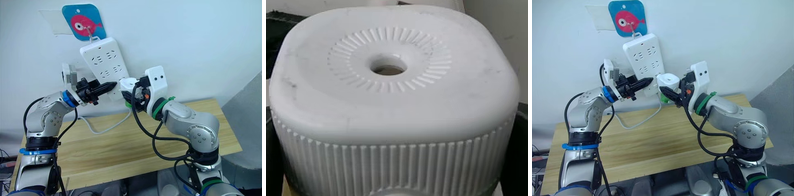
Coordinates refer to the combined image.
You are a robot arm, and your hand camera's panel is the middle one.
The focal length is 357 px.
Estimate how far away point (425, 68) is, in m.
0.082
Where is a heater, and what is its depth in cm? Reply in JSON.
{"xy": [394, 92], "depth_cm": 7.4}
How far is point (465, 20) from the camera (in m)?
0.098
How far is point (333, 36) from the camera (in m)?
0.095
